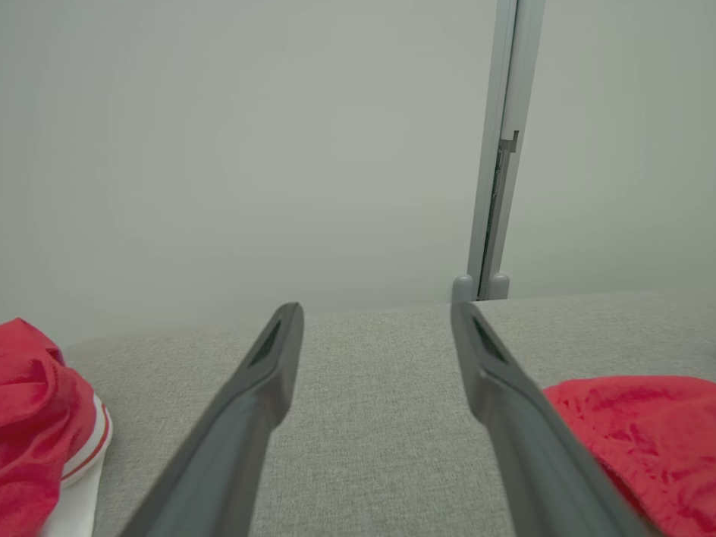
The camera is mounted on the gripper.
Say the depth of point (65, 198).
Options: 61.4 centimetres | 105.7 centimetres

61.4 centimetres

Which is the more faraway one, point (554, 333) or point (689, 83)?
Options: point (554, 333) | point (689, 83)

point (689, 83)

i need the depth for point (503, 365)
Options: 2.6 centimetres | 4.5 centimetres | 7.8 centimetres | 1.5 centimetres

7.8 centimetres

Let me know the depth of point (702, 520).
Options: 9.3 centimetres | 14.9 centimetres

14.9 centimetres

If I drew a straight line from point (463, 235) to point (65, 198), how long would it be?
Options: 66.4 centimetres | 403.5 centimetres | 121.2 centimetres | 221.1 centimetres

66.4 centimetres

